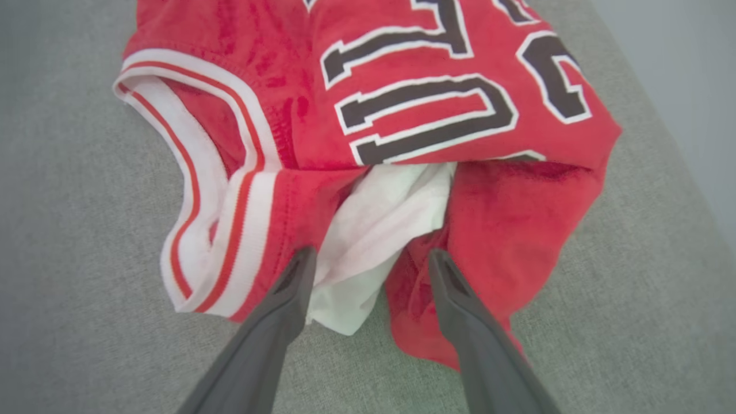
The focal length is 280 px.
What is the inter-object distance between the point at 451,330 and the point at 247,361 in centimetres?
5.4

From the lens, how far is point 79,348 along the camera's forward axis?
0.145m

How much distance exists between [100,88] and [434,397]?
0.871ft

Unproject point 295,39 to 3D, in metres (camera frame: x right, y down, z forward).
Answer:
(-0.037, -0.088, 0.147)

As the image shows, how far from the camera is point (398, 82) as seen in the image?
0.099m

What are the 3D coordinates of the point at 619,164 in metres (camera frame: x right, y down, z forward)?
(0.173, -0.029, 0.187)

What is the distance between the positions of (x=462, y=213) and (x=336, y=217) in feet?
0.159

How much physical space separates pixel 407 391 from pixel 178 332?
4.71 inches

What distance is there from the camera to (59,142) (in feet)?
0.548

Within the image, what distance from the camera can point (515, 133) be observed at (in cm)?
9.4

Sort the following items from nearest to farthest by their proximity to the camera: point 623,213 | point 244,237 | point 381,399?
point 244,237, point 381,399, point 623,213

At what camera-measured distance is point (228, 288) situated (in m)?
0.099

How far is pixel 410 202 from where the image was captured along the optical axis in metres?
0.108

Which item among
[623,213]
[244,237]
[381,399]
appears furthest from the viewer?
[623,213]

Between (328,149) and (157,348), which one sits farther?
(157,348)

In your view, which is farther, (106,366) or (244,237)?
(106,366)

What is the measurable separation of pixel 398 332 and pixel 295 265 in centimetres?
6.9

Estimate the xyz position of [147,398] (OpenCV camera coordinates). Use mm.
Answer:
(-111, 97, 138)

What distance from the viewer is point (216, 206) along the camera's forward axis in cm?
13.6

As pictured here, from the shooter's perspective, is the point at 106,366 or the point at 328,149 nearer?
the point at 328,149

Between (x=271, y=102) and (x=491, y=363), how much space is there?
138 mm

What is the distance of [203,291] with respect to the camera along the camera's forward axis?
9.8 centimetres

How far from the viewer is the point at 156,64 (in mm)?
150
